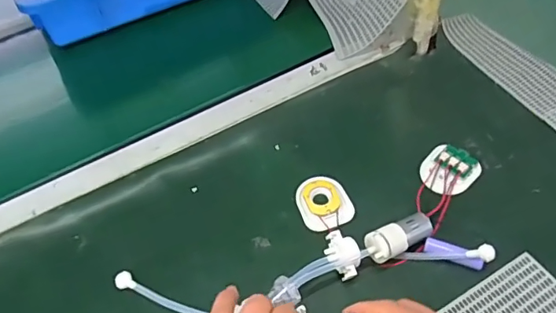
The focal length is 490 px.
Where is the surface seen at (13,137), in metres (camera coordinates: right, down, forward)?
(-0.718, -0.052, 1.338)

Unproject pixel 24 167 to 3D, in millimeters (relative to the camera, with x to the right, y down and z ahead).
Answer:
(-721, 32, 1403)

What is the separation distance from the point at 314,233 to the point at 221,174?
120mm

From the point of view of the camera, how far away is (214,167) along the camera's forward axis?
0.52 meters

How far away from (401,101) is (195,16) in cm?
36.7

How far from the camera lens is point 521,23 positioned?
1948mm

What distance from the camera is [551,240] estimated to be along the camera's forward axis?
443 millimetres

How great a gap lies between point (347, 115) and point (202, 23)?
1.085ft

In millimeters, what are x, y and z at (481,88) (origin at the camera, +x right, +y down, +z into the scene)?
(235, -78, 570)

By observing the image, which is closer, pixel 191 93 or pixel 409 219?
pixel 409 219

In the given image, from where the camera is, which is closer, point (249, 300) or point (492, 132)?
point (249, 300)

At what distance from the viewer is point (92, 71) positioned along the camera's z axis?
28.45 inches

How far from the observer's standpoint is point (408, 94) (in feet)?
1.89

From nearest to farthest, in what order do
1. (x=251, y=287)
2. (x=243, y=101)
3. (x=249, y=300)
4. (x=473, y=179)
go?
(x=249, y=300) → (x=251, y=287) → (x=473, y=179) → (x=243, y=101)

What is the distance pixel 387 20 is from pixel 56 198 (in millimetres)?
414

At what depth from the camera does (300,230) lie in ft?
1.53

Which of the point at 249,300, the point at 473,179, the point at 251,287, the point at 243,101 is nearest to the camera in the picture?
the point at 249,300

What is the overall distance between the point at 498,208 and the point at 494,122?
4.27 inches

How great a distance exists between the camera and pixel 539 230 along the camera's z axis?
450 millimetres

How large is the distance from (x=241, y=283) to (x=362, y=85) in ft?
0.92

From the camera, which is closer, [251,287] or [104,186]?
[251,287]

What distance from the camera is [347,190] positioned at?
491 mm

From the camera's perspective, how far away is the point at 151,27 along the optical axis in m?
0.75
